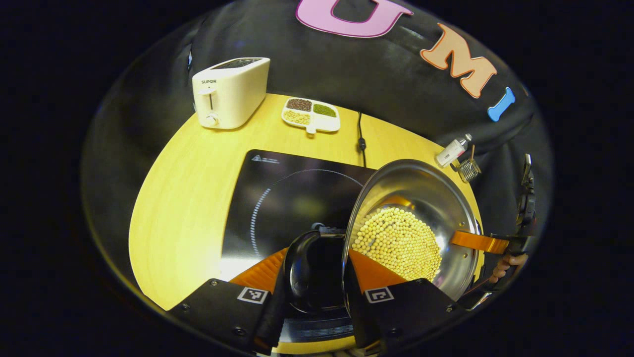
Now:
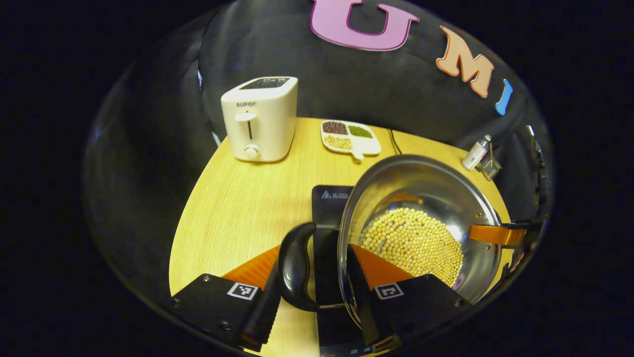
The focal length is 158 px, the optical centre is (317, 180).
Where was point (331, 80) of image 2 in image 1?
[305, 61]
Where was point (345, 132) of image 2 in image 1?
[309, 109]
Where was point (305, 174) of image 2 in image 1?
[255, 142]
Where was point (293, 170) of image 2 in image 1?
[246, 138]
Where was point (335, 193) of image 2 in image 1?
[265, 157]
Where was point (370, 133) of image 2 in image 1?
[335, 113]
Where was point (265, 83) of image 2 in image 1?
[239, 63]
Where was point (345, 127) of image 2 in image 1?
[311, 104]
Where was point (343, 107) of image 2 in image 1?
[315, 87]
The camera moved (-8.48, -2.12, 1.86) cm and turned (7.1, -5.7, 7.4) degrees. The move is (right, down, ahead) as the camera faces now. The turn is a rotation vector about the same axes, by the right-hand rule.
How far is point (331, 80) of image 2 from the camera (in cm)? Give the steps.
Same point in image 1: (305, 61)
Lens distortion: too large to triangulate
Depth by eye ≈ 36.6 cm
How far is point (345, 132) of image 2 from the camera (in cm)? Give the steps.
Same point in image 1: (309, 109)
Lens distortion: too large to triangulate
Depth by eye ≈ 40.5 cm
